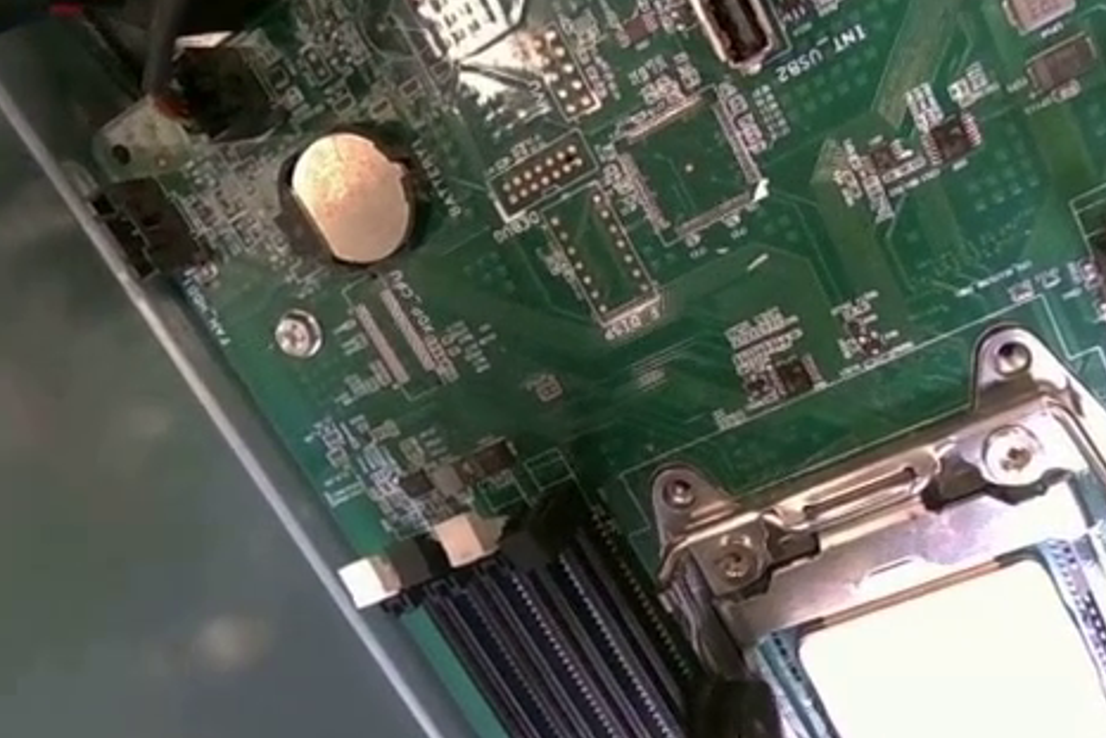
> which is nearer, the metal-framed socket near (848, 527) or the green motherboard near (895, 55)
Going with the green motherboard.
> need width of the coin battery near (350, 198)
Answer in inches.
About 0.8 in.
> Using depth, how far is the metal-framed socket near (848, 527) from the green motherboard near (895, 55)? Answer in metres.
0.070 m or so.
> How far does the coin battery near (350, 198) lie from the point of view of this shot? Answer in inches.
Around 5.7 in.
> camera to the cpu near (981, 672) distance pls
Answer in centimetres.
Roughly 15.0 cm from the viewpoint.
